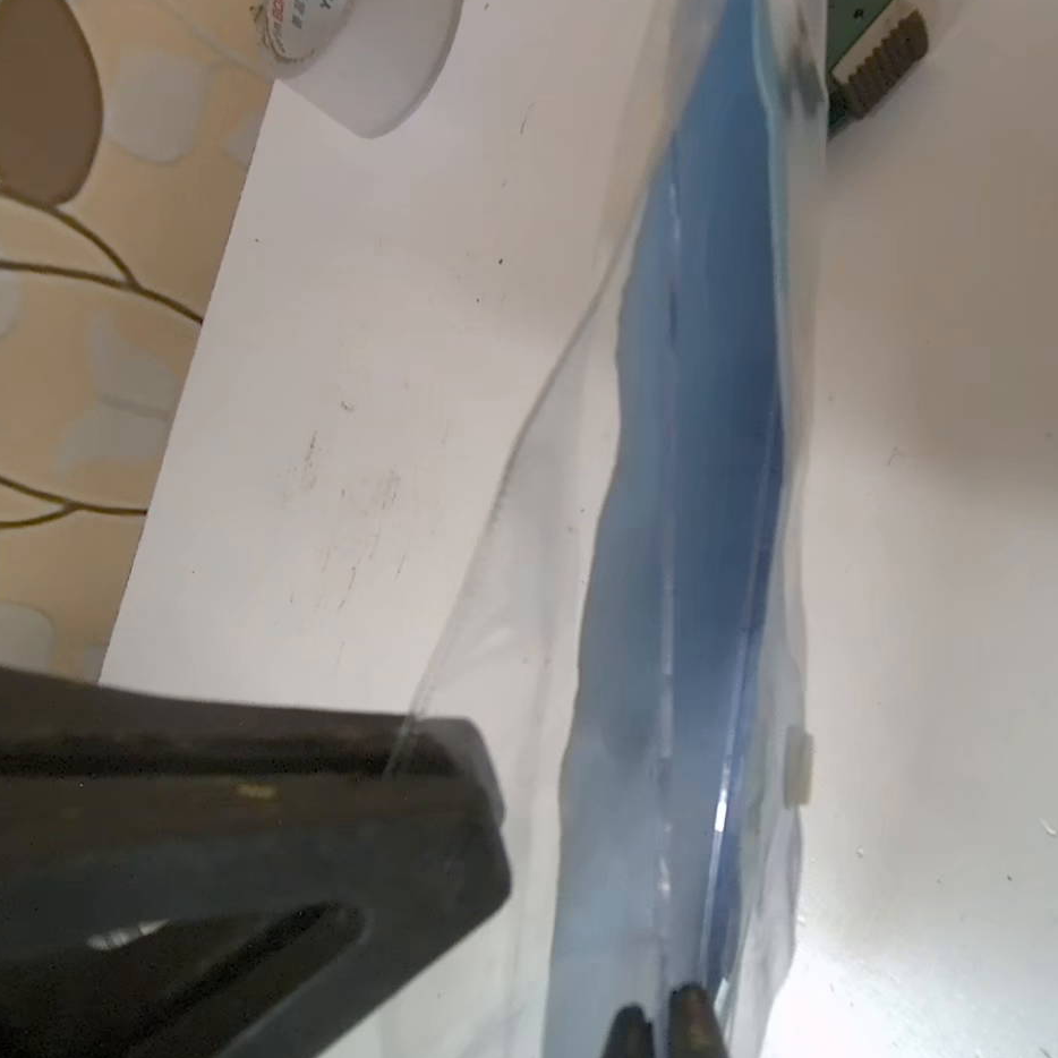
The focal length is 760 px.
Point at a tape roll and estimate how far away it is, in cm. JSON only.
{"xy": [359, 11], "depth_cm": 33.1}
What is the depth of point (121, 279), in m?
0.49
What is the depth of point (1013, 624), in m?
0.21
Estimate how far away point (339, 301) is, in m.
0.39
